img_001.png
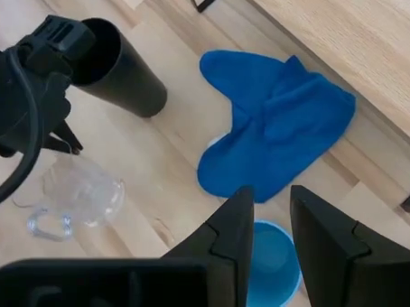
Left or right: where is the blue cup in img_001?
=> right
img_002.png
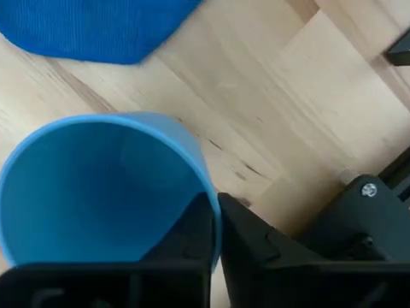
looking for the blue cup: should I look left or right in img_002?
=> left
